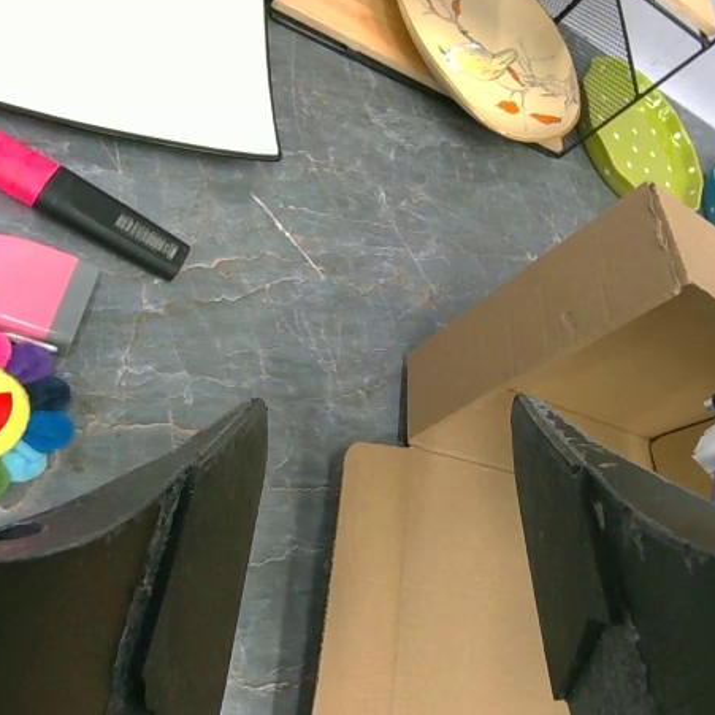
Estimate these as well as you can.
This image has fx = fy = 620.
Q1. Which way is the highlighter @ (x=0, y=160) from the fingertips, left or right, and how far? [m] A rough figure will do. Tell me briefly.
A1. Probably 0.18 m to the left.

Q2. How far are the tips of the gripper jaws from the box @ (x=631, y=282)? [m] A rough figure will do. Tell me briefly.
A2. Close to 0.16 m.

Q3. Where along the depth axis is the highlighter @ (x=0, y=160), counting from the camera? [m] A rough figure will do. Tell me briefly.
A3. Approximately 0.29 m.

